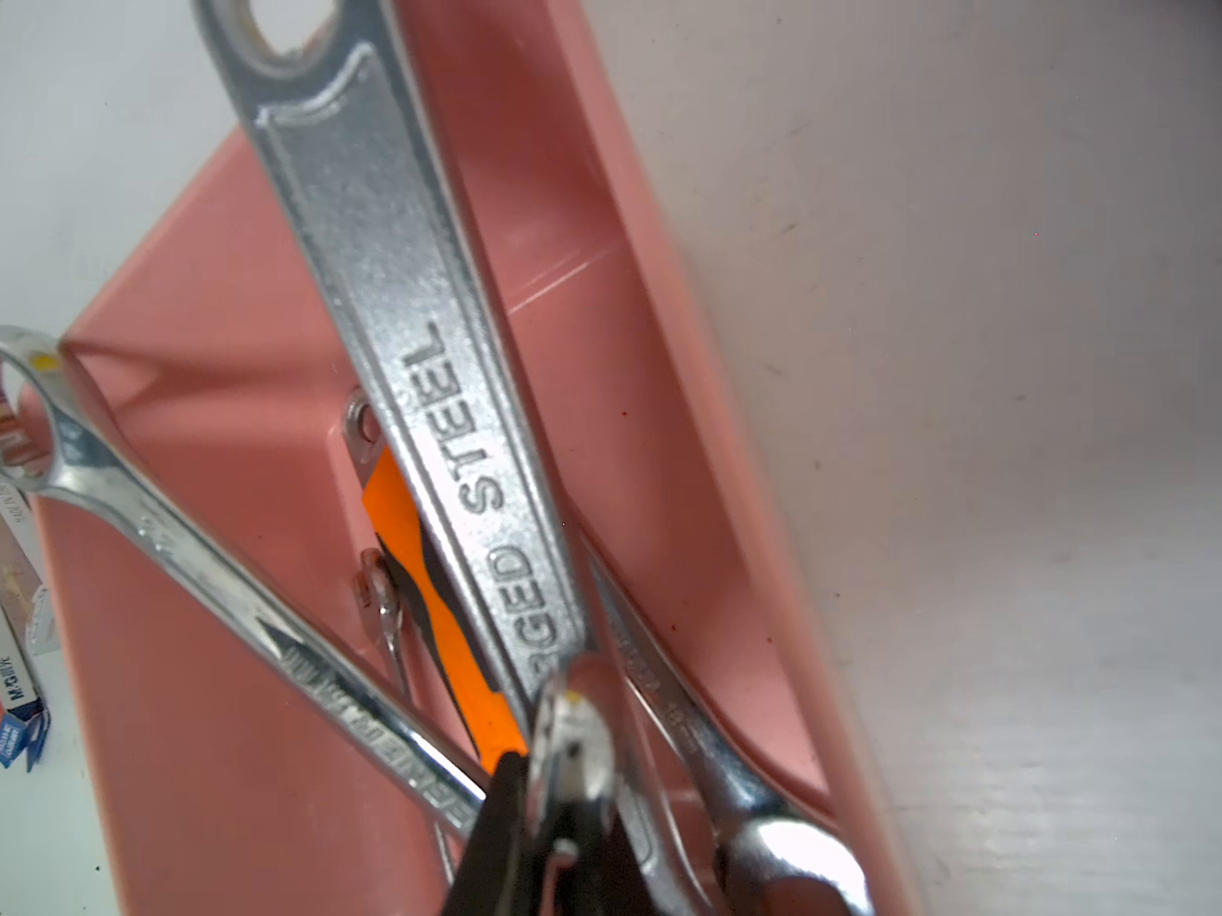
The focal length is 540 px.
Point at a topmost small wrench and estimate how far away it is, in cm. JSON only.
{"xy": [333, 114], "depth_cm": 7.1}
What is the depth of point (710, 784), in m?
0.134
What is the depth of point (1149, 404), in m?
0.101
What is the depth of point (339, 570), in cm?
18.2
